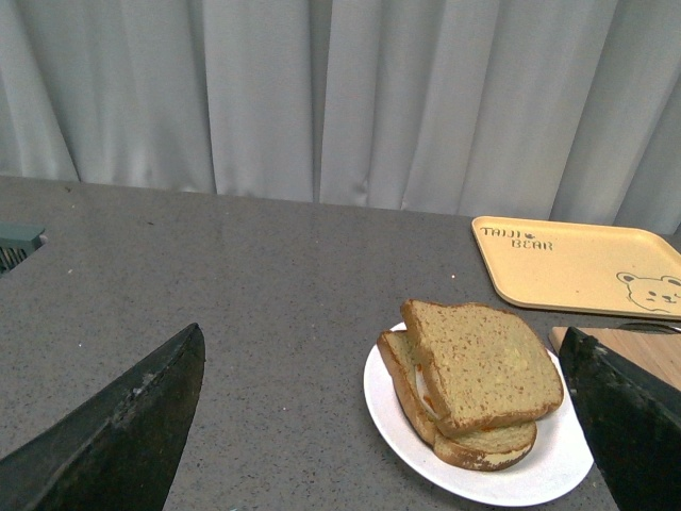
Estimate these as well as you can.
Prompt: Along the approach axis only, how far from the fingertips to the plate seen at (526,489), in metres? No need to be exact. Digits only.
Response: 0.11

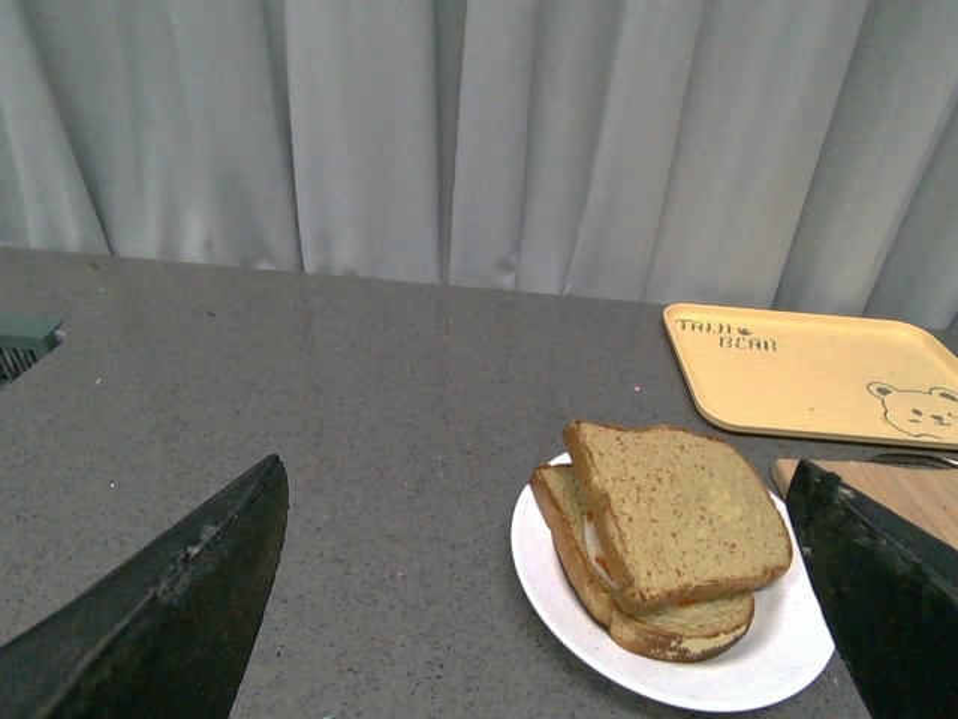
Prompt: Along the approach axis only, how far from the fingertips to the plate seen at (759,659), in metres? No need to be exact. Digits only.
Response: 0.13

